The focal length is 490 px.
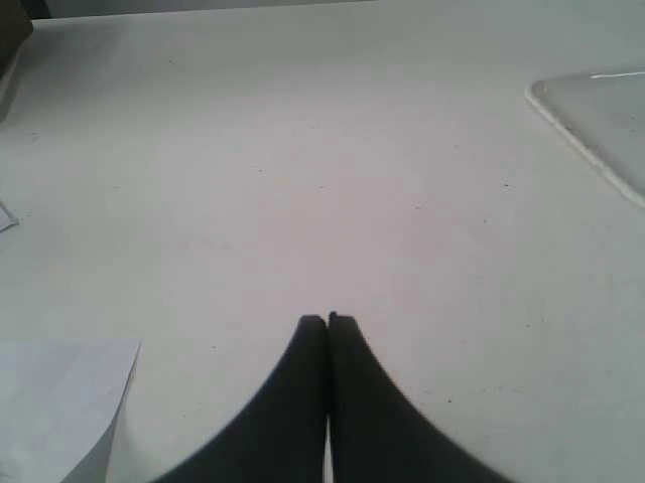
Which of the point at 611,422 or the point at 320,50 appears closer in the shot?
the point at 611,422

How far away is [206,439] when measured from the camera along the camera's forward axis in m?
0.24

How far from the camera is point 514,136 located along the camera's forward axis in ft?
1.37

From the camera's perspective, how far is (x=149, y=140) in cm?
43.2

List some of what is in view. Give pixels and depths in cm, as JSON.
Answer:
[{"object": "tray", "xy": [595, 115], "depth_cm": 43.5}]

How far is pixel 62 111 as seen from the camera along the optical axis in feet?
1.55

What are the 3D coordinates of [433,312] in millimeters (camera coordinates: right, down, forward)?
(65, 54, 286)

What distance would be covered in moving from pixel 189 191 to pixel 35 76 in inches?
11.11

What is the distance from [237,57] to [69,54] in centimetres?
19.4

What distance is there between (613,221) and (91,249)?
0.35 metres

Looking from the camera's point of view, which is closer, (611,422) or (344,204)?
(611,422)

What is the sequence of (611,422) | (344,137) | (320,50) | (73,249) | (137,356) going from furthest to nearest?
1. (320,50)
2. (344,137)
3. (73,249)
4. (137,356)
5. (611,422)

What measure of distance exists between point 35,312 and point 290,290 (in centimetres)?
15.2

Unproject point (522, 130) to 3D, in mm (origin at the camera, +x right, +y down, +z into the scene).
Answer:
(171, -75, 423)

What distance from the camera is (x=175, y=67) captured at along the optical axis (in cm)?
53.3

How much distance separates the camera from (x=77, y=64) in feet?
1.79

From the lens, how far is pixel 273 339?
0.28 meters

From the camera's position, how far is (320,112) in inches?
17.99
